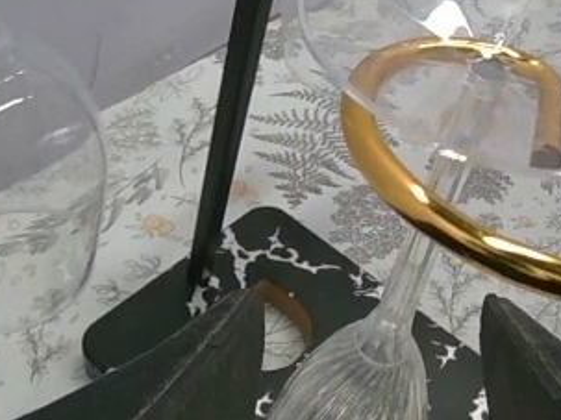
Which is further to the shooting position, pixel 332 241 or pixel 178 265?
pixel 332 241

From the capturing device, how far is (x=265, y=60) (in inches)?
22.06

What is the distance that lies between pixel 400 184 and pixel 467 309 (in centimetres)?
35.6

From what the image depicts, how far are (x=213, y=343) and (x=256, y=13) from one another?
0.174 m

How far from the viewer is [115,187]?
45.4cm

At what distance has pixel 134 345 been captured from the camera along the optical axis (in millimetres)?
358

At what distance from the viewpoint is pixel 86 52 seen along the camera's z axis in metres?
0.482

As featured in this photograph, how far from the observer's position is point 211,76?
539 mm

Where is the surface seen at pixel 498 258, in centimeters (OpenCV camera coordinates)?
(2.4, 0.5, 7.8)

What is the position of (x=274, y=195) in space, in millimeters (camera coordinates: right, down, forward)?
(-2, -9, 464)

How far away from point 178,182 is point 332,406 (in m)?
0.308

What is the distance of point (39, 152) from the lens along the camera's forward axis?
240 millimetres

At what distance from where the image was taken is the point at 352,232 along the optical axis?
452 mm

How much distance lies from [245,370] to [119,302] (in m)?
0.281

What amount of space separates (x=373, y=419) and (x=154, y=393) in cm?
8.7

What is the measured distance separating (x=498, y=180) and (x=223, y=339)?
0.422m

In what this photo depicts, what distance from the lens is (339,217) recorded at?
0.458m

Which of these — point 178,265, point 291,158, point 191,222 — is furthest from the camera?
point 291,158

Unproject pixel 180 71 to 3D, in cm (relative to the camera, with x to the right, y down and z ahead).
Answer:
(-7.0, -10.0, 53.7)

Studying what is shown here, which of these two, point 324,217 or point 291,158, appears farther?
point 291,158

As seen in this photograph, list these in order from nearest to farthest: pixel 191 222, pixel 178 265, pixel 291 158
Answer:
pixel 178 265 < pixel 191 222 < pixel 291 158

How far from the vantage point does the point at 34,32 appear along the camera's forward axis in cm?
44.1
